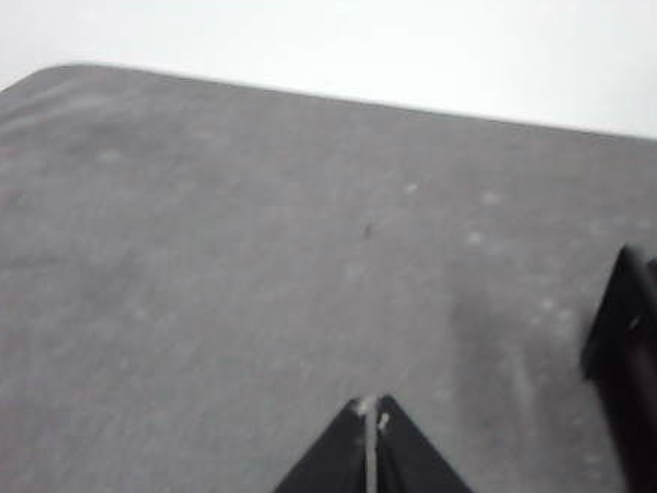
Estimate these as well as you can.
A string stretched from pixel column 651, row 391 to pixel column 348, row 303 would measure 17.4 centimetres.
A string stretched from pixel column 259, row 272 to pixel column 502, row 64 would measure 37.9 centimetres.
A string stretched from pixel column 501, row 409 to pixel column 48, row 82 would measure 55.0 centimetres.
